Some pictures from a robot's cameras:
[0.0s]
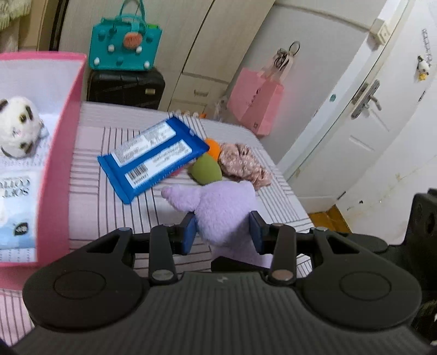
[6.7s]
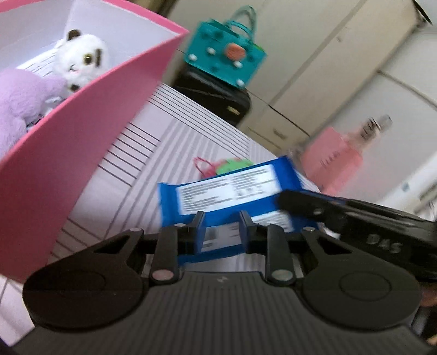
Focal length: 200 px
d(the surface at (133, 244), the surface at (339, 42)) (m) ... 1.16
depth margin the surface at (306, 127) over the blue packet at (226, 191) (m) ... 0.97
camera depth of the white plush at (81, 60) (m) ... 0.15
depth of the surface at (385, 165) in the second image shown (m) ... 0.63
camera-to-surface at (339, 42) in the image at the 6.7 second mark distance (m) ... 0.76
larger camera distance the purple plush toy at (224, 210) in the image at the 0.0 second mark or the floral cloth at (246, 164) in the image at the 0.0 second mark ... floral cloth
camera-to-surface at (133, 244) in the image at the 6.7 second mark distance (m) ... 0.08
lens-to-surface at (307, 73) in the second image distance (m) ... 0.91
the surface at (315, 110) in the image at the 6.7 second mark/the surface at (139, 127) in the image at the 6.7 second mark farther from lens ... surface at (315, 110) in the image at the 6.7 second mark
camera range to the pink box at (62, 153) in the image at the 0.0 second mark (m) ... 0.15
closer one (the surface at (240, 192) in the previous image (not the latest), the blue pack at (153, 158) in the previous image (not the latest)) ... surface at (240, 192) in the previous image (not the latest)
